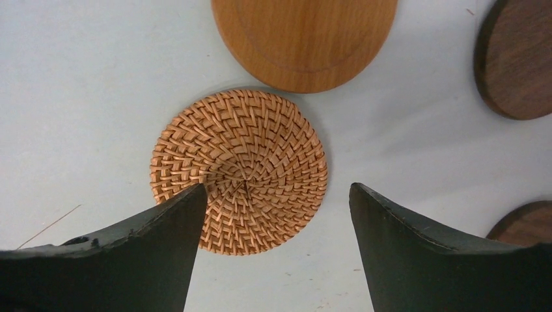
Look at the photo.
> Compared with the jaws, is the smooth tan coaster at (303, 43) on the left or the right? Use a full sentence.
The side of the gripper that the smooth tan coaster at (303, 43) is on is the right.
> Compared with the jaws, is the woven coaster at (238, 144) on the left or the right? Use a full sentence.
The side of the gripper that the woven coaster at (238, 144) is on is the left.
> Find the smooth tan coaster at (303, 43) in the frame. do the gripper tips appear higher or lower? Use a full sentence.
The gripper tips are lower in the frame.
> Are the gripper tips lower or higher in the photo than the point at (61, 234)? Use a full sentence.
In the photo, the gripper tips appear higher than the point at (61, 234).
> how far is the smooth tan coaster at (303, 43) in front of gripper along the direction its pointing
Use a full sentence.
Along the tool axis, the smooth tan coaster at (303, 43) sits beyond the tool tip by 4.9 centimeters.
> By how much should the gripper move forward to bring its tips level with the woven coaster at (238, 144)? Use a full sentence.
Ignoring sideways offset, the woven coaster at (238, 144) is ahead of the fingertips along the tool axis by 1.7 centimeters.
